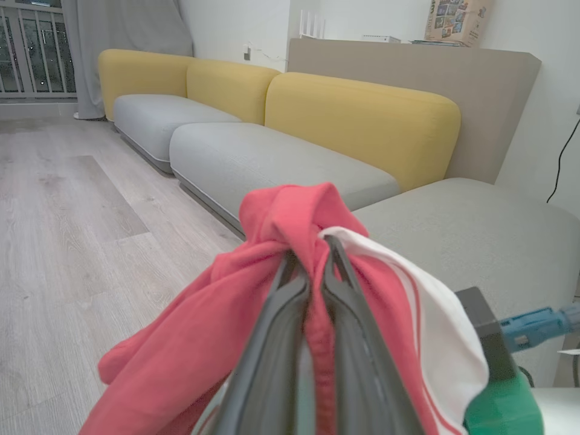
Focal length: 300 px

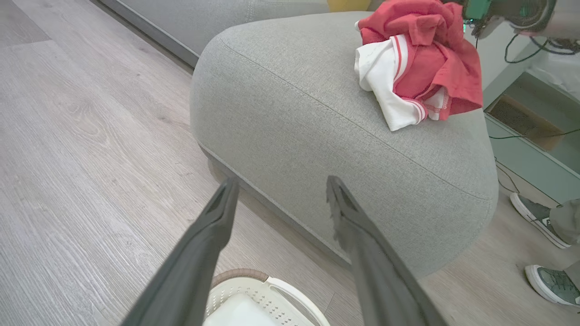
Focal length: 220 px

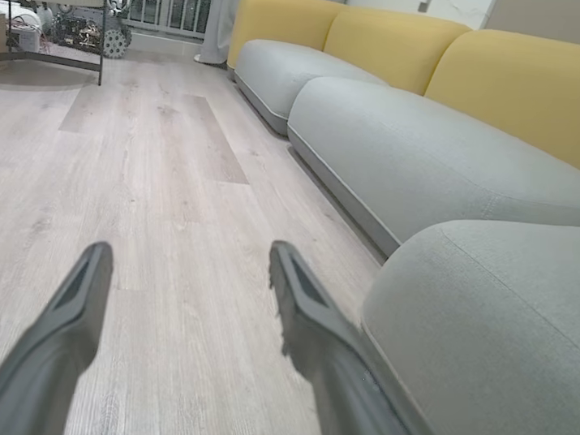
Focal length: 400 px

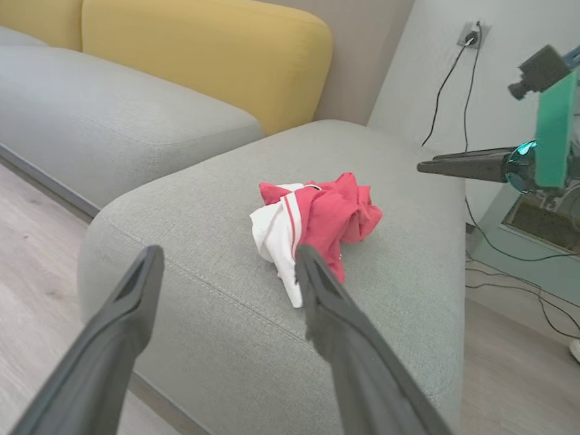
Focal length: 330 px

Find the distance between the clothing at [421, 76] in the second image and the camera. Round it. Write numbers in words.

Twenty-nine centimetres.

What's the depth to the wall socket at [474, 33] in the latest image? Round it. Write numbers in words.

One hundred twenty-seven centimetres.

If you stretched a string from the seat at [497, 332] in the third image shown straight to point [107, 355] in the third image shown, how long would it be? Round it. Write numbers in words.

Fifty-eight centimetres.

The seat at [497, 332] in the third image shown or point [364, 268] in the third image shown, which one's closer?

The seat at [497, 332] in the third image shown.

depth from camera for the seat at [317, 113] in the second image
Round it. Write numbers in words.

Thirty-two centimetres.

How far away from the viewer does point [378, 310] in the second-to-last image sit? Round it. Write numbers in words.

Seventy-four centimetres.

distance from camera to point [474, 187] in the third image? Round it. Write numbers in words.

Ninety-nine centimetres.

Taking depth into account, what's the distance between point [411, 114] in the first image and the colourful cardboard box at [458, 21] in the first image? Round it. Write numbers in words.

Sixty-four centimetres.

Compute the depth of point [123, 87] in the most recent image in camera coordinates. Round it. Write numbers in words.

Ninety-eight centimetres.

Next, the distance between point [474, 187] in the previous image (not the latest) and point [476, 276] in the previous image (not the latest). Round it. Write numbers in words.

Forty-four centimetres.

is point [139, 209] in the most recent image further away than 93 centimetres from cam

Nope.

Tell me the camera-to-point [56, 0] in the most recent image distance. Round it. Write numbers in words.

One hundred forty-five centimetres.

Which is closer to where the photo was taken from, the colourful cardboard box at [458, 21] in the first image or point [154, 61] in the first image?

The colourful cardboard box at [458, 21] in the first image.

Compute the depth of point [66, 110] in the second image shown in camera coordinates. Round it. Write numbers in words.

Fifty-seven centimetres.

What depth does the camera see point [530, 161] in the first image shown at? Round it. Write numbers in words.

One hundred twenty-five centimetres.

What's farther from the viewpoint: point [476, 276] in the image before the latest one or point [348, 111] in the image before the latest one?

Point [348, 111] in the image before the latest one.

